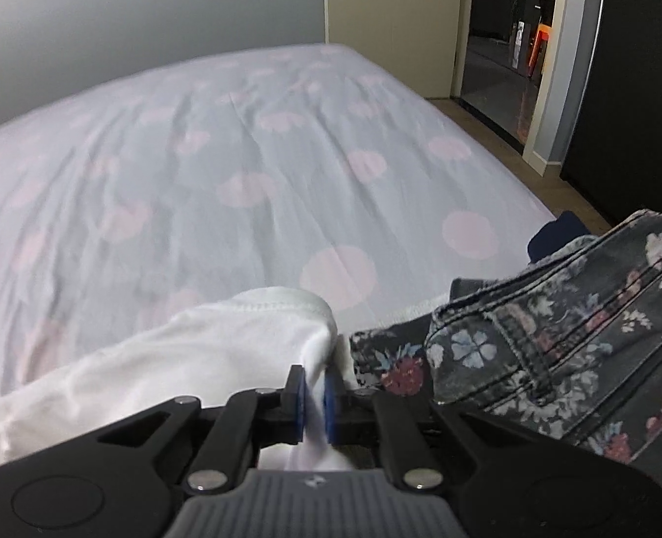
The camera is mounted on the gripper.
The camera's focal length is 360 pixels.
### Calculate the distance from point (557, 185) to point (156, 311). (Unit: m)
approx. 1.661 metres

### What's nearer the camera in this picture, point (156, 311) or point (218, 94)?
point (156, 311)

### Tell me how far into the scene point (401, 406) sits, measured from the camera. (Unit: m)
approx. 0.085 metres

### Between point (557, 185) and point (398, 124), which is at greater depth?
point (557, 185)

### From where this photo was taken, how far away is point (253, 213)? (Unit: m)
approx. 0.389 metres

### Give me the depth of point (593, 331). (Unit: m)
approx. 0.126 metres

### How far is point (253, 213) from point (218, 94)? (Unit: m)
approx. 0.434 metres

